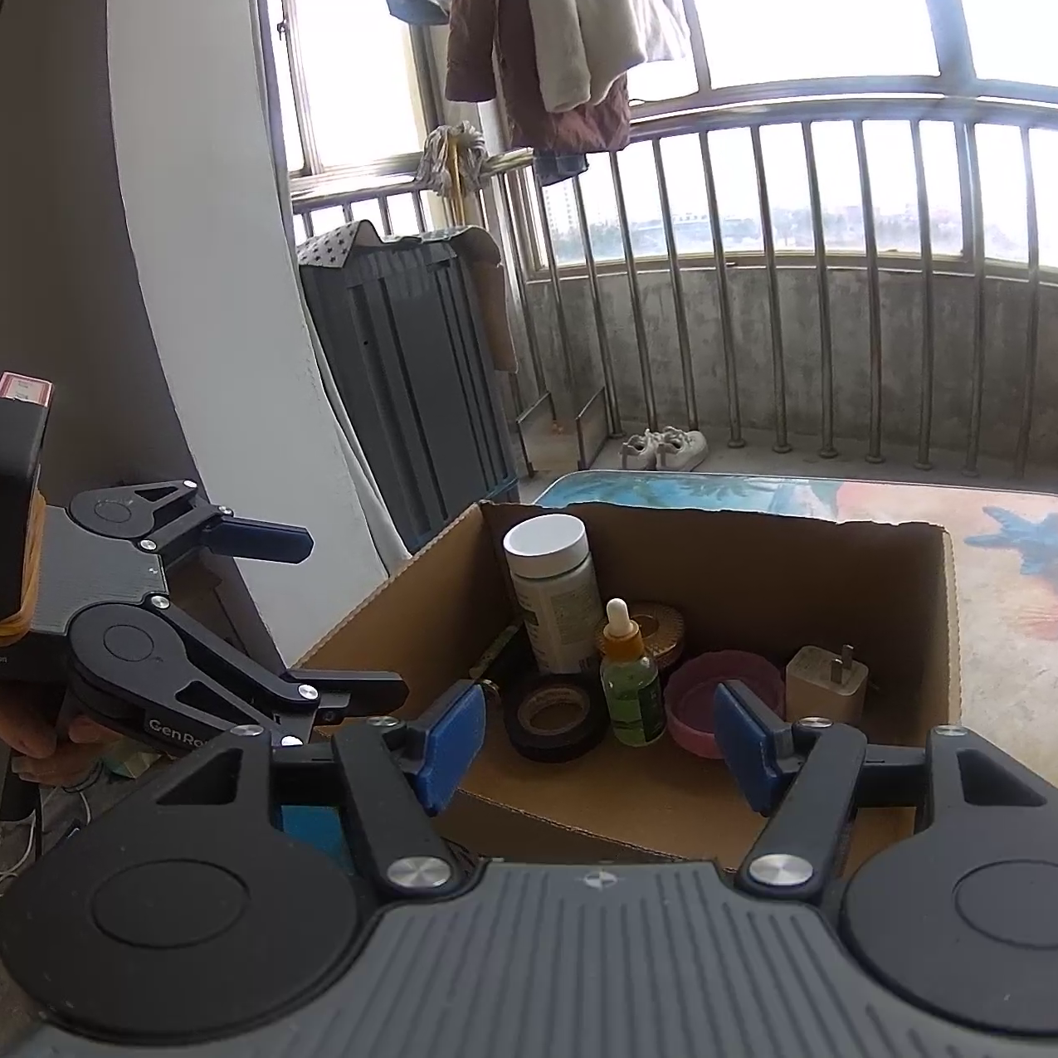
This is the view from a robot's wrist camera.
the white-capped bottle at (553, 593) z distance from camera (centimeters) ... 33.2
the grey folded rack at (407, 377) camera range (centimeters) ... 122.2
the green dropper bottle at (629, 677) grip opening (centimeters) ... 3.1
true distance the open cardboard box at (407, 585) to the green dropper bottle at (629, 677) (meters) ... 0.133
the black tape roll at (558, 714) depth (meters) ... 0.346
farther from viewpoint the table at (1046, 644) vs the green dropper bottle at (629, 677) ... table
